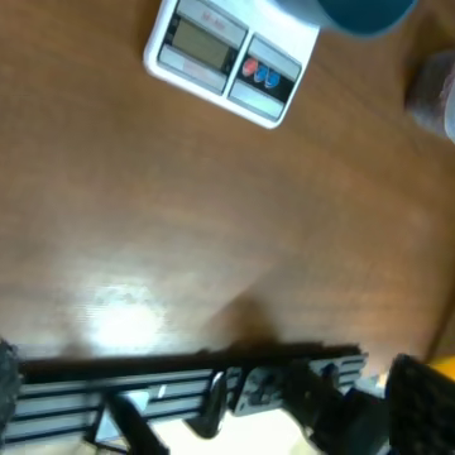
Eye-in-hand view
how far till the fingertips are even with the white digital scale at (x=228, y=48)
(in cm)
28.8 cm

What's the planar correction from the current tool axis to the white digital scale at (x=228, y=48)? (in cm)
Right by 1.6 cm, up by 5.7 cm

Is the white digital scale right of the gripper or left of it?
Right

